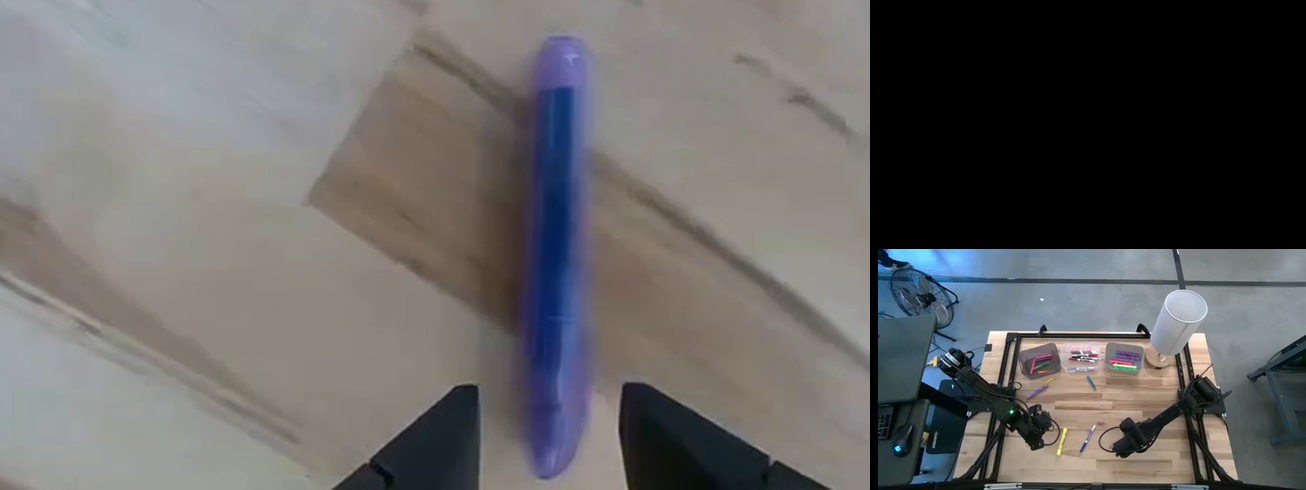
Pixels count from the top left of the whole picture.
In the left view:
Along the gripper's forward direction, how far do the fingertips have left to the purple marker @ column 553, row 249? 20 mm.
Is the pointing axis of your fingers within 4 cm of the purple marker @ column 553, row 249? Yes.
